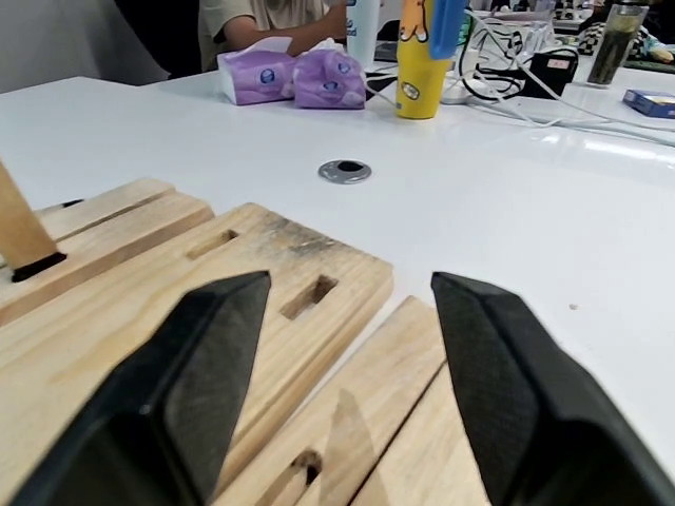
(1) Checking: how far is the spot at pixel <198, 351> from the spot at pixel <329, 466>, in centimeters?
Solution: ~7.7 cm
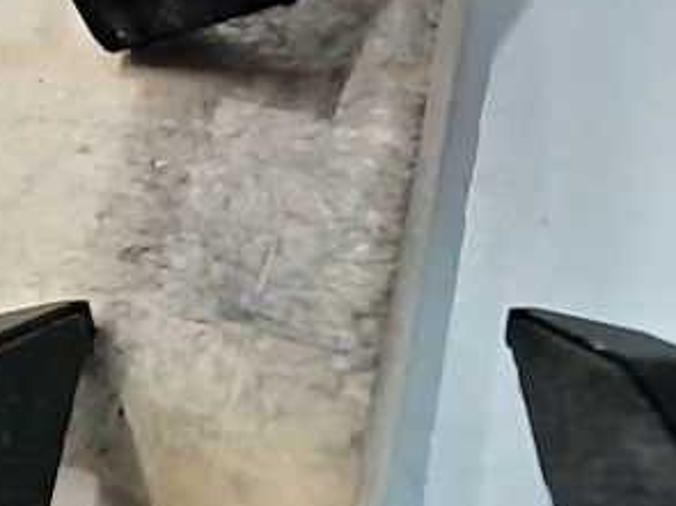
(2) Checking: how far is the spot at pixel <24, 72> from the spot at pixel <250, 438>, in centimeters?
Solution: ~7.6 cm
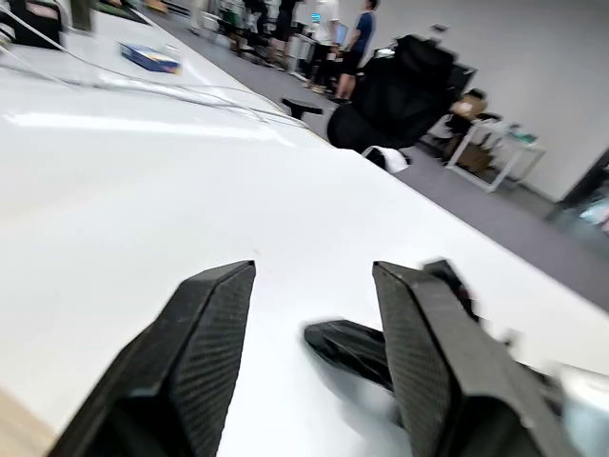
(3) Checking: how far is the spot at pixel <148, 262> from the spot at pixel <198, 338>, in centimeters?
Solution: ~19.5 cm
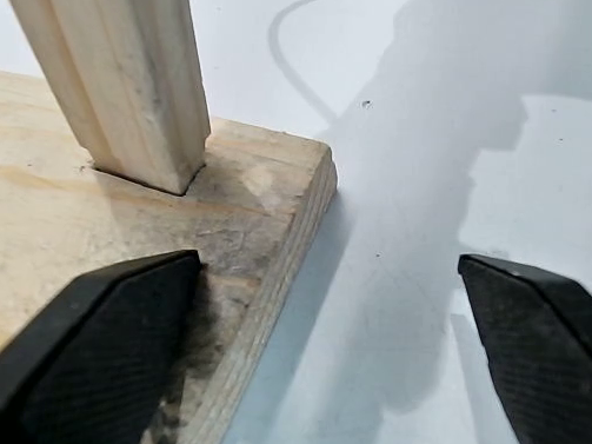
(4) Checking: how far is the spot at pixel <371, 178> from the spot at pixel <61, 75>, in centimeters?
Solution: ~9.5 cm
